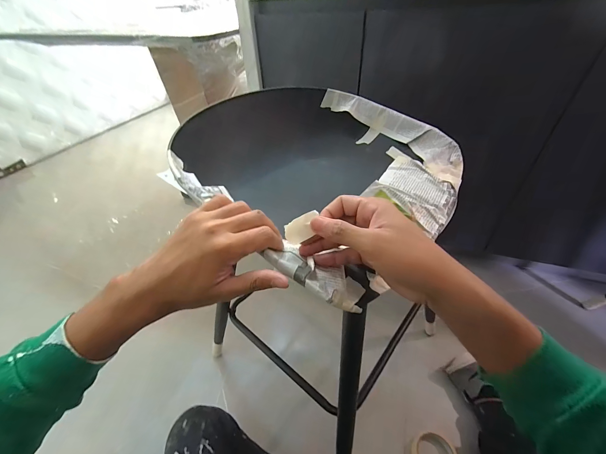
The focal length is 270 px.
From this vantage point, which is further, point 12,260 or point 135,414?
point 12,260

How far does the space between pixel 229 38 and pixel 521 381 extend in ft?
3.03

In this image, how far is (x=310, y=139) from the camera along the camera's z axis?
0.53 m

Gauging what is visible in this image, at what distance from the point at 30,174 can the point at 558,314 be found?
3.03 m

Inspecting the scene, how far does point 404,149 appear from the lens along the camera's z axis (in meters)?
0.51

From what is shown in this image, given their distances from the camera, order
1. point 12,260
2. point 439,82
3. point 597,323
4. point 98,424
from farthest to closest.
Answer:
point 12,260, point 597,323, point 439,82, point 98,424

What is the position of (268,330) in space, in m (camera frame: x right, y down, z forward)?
(-0.131, 0.396, 1.017)

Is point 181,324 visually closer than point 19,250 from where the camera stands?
Yes

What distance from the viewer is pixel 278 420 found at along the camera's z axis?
26.05 inches

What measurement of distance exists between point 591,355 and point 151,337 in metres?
1.36

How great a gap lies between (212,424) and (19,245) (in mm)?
1531

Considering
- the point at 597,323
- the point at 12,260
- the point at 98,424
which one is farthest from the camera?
the point at 12,260

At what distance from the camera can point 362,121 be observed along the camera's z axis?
556 mm

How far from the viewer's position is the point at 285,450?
62.3cm

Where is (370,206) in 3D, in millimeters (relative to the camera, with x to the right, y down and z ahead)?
(66, -20, 261)

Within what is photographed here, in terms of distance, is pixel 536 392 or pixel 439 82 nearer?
pixel 536 392

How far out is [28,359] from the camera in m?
0.24

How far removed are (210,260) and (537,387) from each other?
0.28m

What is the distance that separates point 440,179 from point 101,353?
509 mm

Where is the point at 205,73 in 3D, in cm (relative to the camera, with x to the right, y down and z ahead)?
(-38.6, -60.5, 105.4)

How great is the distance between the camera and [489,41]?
68.4 cm

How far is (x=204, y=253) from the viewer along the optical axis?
24.3cm

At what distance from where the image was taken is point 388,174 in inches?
18.07
